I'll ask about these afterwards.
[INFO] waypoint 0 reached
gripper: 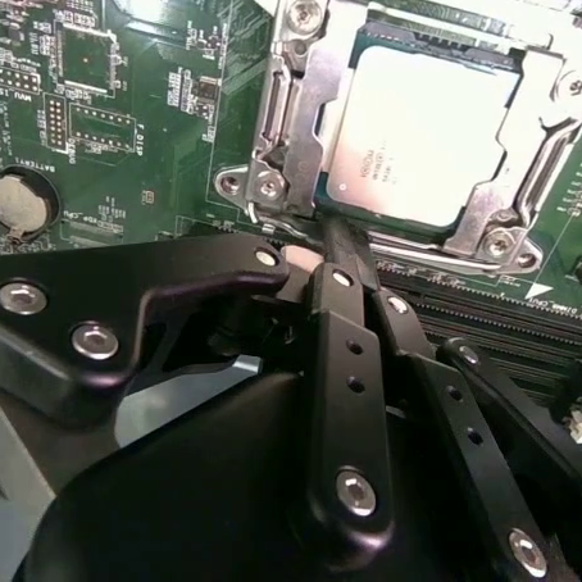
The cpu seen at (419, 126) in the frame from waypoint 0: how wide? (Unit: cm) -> 4.5 cm
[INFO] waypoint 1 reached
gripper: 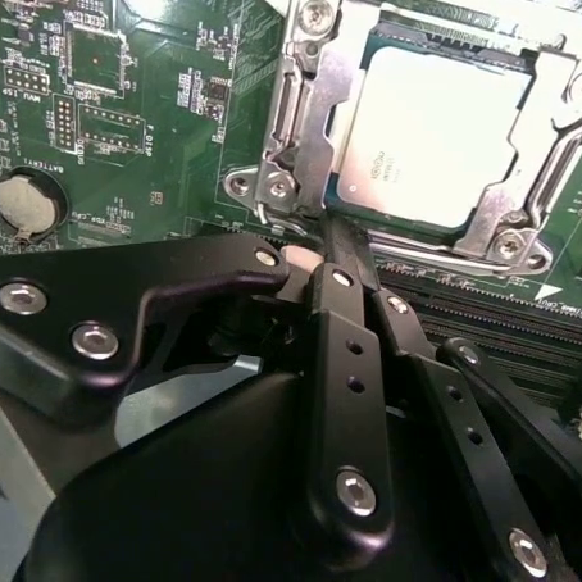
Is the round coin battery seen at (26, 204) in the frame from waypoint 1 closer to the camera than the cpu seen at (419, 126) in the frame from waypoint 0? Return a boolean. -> false
